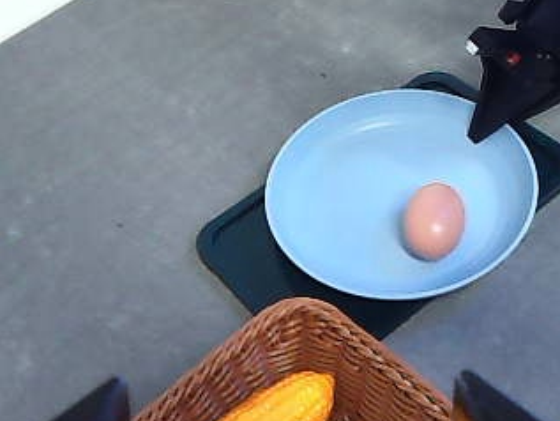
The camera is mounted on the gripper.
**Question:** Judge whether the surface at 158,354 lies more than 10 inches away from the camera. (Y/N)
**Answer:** Y

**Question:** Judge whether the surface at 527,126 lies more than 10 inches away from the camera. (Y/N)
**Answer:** Y

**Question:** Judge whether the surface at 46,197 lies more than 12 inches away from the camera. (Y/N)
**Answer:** Y

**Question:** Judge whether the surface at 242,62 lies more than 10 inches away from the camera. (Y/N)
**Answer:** Y

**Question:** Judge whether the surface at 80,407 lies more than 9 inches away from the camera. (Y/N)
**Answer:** N

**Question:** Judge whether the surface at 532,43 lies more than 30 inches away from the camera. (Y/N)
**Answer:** N

